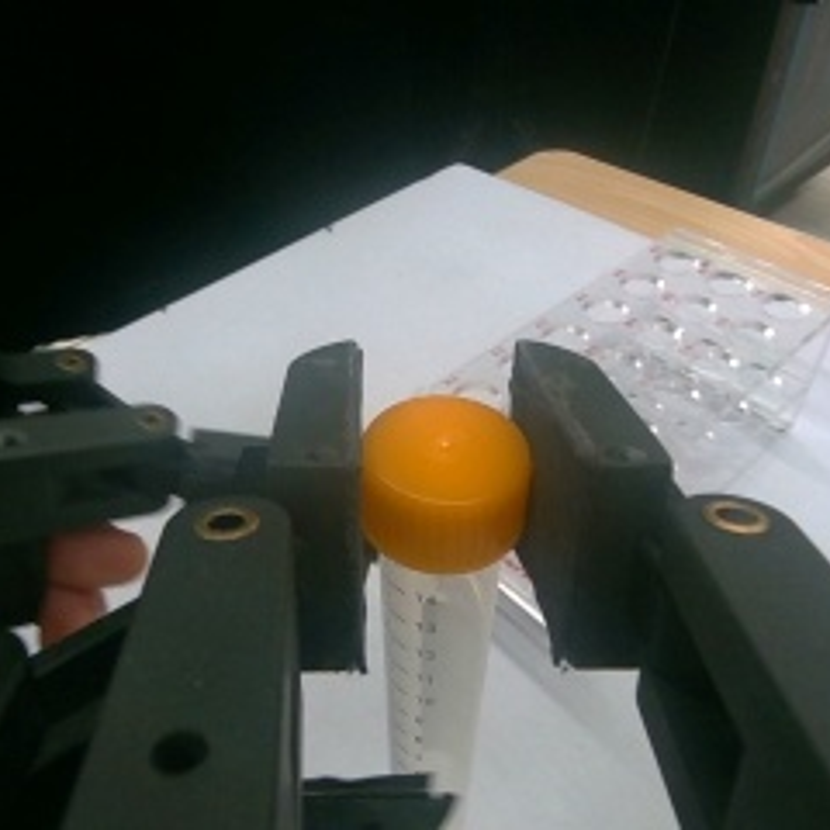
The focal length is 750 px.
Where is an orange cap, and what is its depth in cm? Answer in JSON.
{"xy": [447, 458], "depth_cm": 9.0}
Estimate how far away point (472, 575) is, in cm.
9.3
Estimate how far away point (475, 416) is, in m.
0.095
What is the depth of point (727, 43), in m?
1.267
